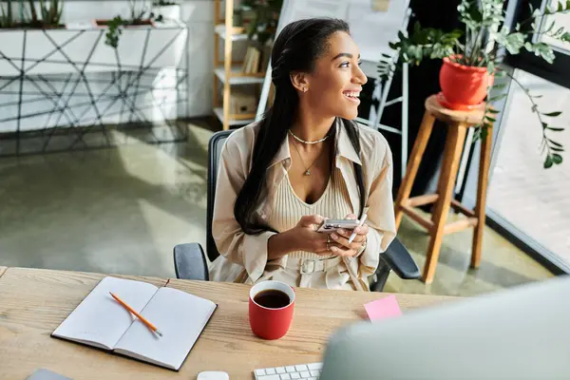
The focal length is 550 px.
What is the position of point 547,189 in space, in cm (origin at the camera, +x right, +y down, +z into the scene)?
(137, 0, 286)

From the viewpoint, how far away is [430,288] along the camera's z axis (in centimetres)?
254

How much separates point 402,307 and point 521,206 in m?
2.06

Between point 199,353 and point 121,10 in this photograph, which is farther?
point 121,10

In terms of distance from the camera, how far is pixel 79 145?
12.1 ft

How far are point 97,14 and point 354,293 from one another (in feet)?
10.4

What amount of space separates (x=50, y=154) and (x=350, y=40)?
275 centimetres

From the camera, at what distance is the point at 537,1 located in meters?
2.63

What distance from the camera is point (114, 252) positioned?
2.65m

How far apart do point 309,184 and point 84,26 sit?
104 inches

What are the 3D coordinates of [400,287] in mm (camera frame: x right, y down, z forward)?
(528, 446, 2510)

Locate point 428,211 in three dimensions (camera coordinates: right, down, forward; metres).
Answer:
(0.84, 0.12, 3.20)

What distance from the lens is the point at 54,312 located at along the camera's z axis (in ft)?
3.71

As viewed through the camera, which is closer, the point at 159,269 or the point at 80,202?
the point at 159,269

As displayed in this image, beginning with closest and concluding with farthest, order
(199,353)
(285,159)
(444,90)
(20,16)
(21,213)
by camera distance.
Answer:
1. (199,353)
2. (285,159)
3. (444,90)
4. (21,213)
5. (20,16)

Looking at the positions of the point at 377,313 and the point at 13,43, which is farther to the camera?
the point at 13,43

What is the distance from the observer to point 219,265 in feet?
5.08

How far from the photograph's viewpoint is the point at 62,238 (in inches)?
107

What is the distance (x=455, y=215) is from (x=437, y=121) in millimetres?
575

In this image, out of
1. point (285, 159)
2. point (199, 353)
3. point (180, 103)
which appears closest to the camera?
point (199, 353)

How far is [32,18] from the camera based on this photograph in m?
3.41

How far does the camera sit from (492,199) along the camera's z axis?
3131 millimetres

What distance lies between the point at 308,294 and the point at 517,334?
874 mm
